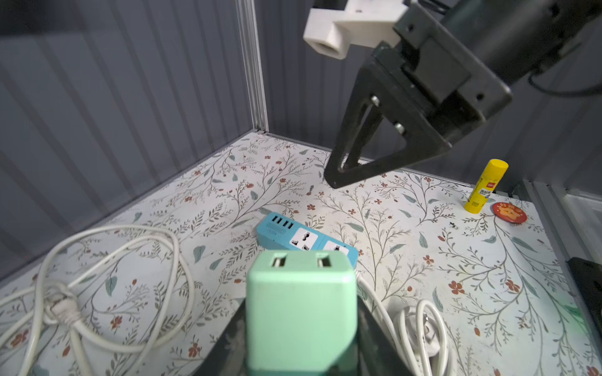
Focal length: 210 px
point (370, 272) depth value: 0.311 m
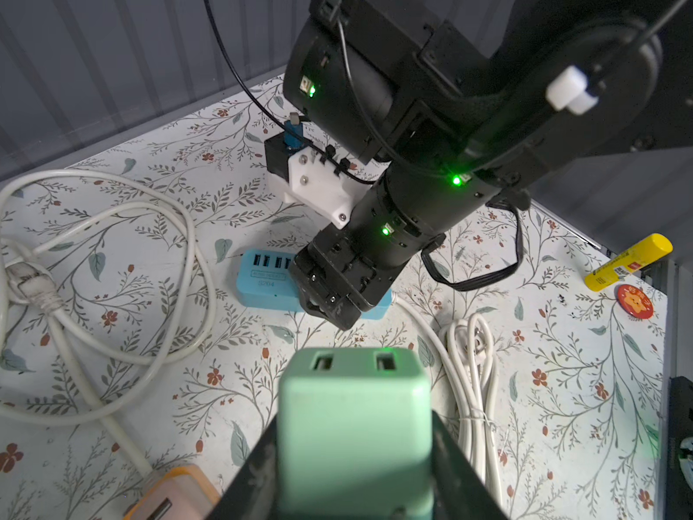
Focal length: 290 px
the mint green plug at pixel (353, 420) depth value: 0.067 m
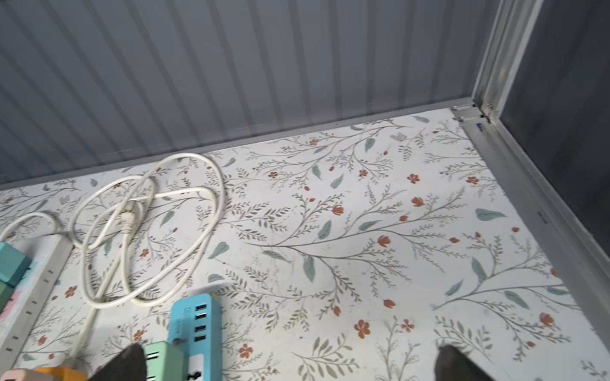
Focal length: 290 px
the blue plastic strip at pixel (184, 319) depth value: 0.318 m
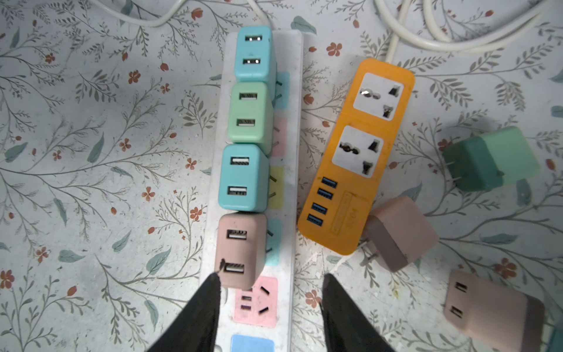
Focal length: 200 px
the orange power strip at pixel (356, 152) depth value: 0.172 m
